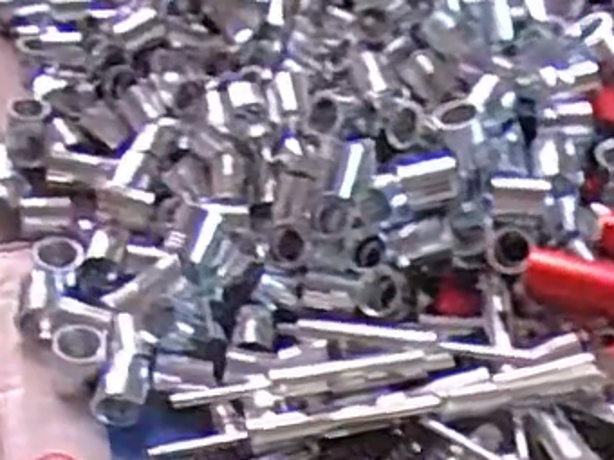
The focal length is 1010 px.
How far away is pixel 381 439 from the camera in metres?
0.549

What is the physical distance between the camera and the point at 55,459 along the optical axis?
0.533m

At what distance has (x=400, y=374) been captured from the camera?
0.568 m

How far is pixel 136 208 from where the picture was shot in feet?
2.146

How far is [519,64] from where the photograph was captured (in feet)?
2.248

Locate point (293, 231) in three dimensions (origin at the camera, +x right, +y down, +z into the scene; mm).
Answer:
(-9, 1, 628)

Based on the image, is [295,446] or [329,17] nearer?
[295,446]

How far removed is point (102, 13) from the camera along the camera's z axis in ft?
2.627

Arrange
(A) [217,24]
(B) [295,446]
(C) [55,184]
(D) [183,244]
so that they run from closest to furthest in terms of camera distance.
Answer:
(B) [295,446]
(D) [183,244]
(C) [55,184]
(A) [217,24]

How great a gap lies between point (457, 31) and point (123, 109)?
0.816ft

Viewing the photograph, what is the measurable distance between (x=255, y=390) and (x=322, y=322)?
73mm

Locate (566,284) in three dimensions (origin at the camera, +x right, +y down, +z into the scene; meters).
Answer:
(0.150, 0.032, 0.589)

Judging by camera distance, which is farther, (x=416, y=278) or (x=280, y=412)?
(x=416, y=278)

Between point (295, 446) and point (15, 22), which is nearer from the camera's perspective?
point (295, 446)

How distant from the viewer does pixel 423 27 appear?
69.3 centimetres

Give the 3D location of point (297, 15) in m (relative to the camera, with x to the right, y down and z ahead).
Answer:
(-0.007, -0.150, 0.722)

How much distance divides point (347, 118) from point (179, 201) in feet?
0.396

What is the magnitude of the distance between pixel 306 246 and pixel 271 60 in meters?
0.164

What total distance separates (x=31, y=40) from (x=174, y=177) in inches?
8.24

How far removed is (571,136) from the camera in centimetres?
66.5

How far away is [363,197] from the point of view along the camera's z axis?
0.625m

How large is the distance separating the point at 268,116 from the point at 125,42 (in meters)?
0.153

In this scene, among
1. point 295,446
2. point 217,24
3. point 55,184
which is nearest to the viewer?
point 295,446
